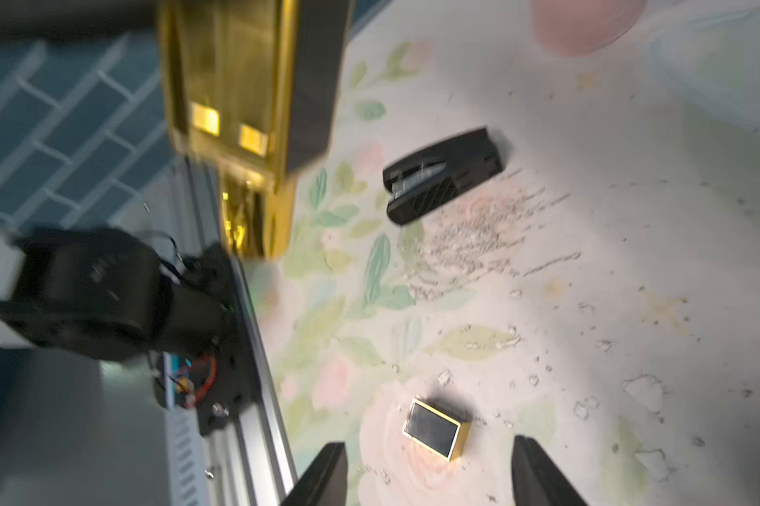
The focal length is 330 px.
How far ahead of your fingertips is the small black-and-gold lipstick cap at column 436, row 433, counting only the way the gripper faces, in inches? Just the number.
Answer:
3.3
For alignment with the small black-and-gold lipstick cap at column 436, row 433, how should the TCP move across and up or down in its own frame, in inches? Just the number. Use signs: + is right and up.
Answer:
[0.3, -3.9]
